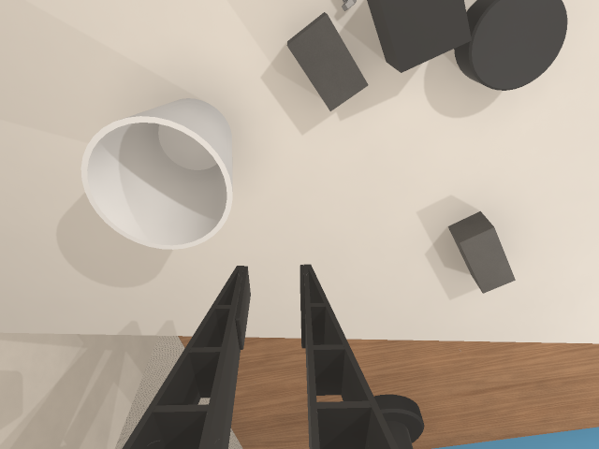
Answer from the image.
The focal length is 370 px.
How far away does the cup @ (x=163, y=174) sit from the point where this was shot? (in cm) 26.0
How far away does the spot at (x=359, y=303) sit from the point where this was shot? (in cm) 36.0
How far away does the spot at (x=422, y=31) sit from the point where this was shot? (in cm) 20.0
How far away does the spot at (x=202, y=311) sit from the point where this was shot? (in cm) 36.2
How far away does the block @ (x=418, y=29) sit from the point where this was shot? (in cm) 20.0
How far away does the cylinder @ (x=512, y=41) sit from the point where this was shot? (in cm) 21.6
